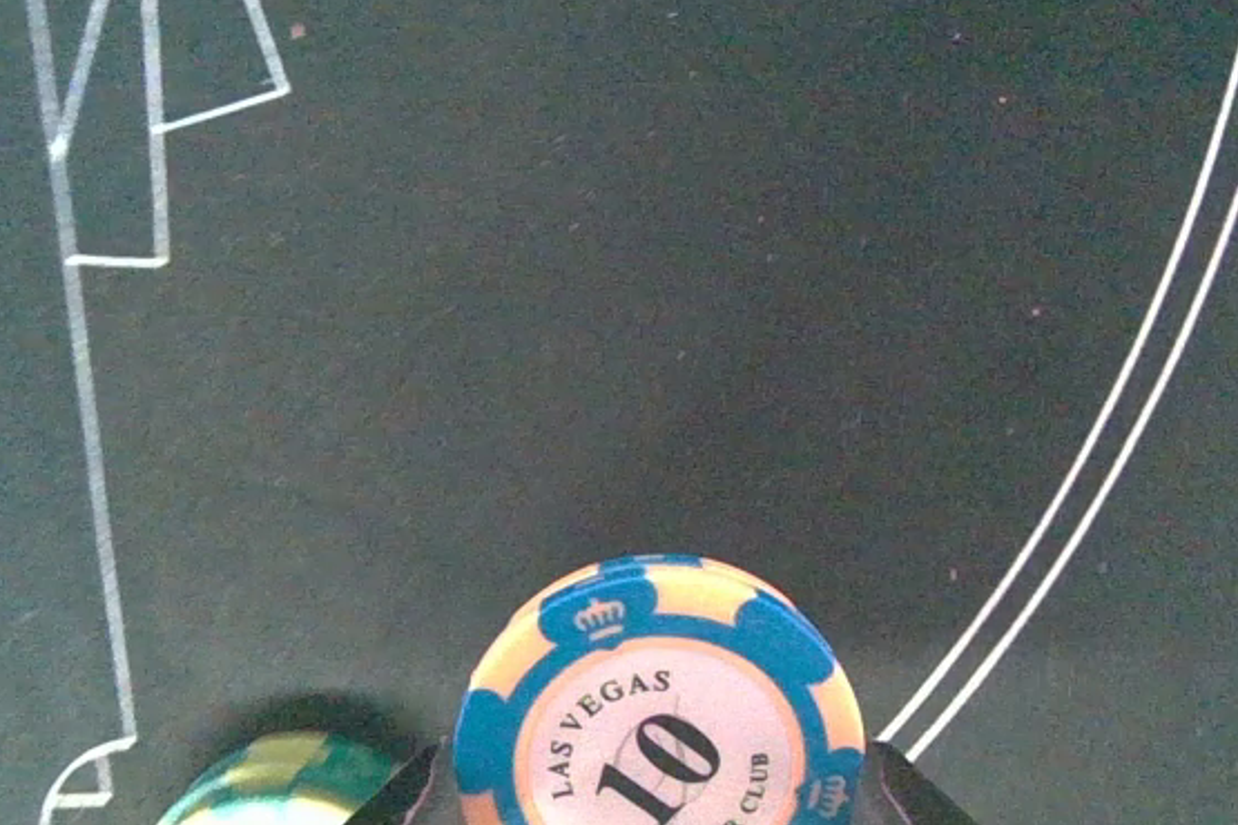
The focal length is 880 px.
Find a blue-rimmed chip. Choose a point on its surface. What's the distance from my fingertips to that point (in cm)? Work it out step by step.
Where the fingertips would meet: pixel (656, 788), depth ≈ 9.6 cm
Blue-rimmed chip: pixel (656, 754), depth ≈ 8.4 cm
Ahead = object depth - fingertip depth = 8.4 - 9.6 = -1.2 cm
Right of the fingertips ≈ 0.0 cm
Down from the fingertips ≈ -0.7 cm
Straight-line distance = √(ahead² + right² + down²) = √((-1.2)² + 0.0² + (-0.7)²) = 1.4 cm
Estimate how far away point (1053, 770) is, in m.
0.125
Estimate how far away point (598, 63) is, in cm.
10.5
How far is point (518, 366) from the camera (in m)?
0.112
